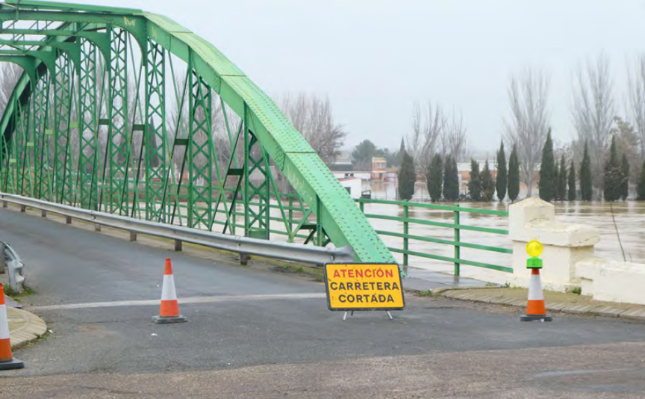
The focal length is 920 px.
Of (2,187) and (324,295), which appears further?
(2,187)

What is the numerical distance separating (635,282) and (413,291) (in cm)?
347

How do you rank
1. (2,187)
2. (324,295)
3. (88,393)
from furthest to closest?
(2,187)
(324,295)
(88,393)

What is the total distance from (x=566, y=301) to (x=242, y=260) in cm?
723

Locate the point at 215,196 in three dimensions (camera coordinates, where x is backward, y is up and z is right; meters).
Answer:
(-57.25, 0.21, -6.68)

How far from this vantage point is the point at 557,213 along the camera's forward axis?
2058 inches

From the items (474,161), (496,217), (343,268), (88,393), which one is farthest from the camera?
(474,161)

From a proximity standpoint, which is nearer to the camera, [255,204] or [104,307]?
[104,307]

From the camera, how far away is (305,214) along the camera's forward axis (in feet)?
53.5

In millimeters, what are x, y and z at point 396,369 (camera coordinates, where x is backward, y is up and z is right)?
(-7789, -1441, 630)

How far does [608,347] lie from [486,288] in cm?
466

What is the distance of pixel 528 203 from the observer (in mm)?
13156

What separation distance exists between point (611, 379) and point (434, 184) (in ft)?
206

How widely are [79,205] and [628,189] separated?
49.2 m

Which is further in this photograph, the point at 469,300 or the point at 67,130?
the point at 67,130

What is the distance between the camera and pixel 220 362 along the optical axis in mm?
8250

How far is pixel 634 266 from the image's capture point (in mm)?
11094

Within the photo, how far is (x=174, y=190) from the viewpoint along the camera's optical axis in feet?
69.2

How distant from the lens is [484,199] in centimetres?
7000

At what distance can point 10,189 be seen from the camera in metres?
39.8

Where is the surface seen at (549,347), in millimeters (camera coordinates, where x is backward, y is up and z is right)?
(-8766, -1415, 2164)

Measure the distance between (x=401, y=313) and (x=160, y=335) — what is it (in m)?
3.06

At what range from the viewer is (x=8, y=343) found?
805cm
